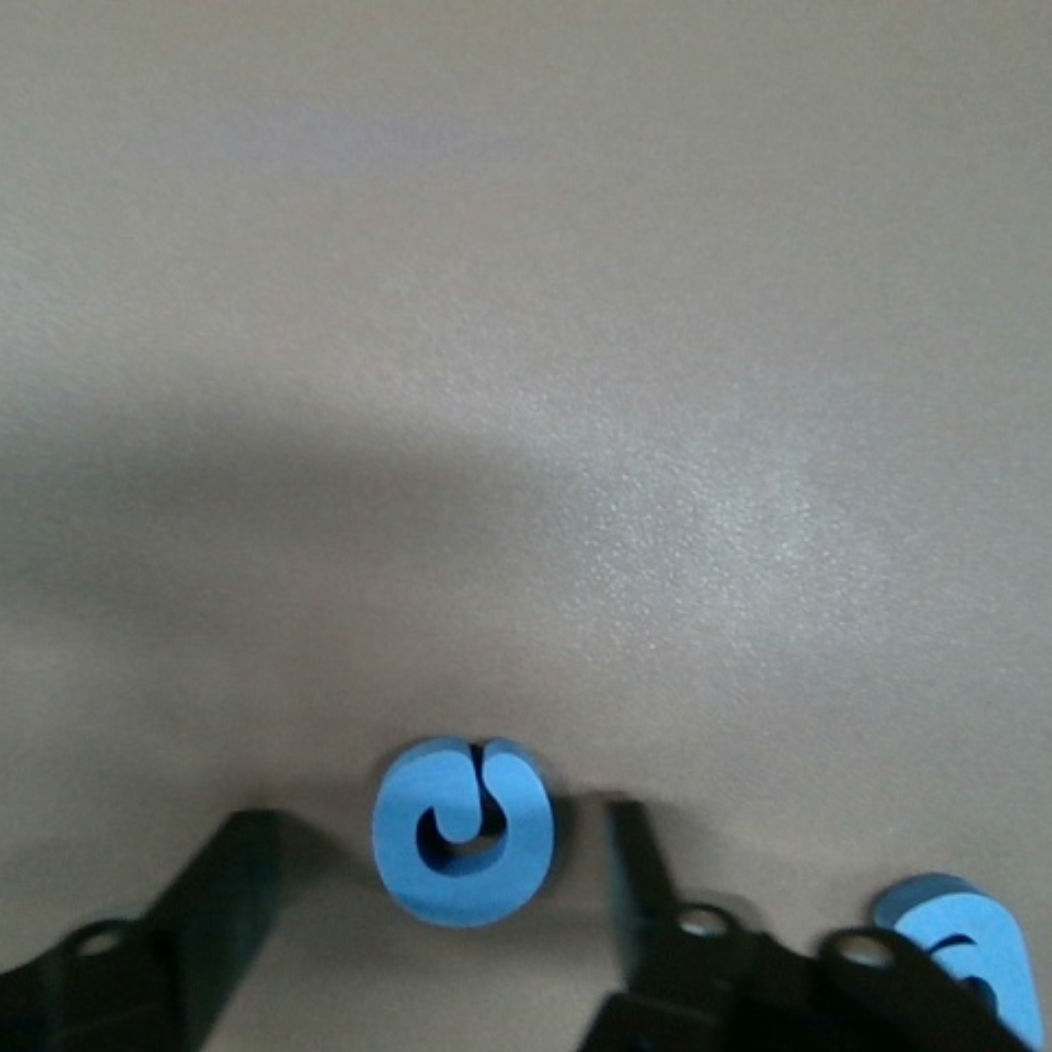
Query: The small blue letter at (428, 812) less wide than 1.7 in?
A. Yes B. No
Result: A
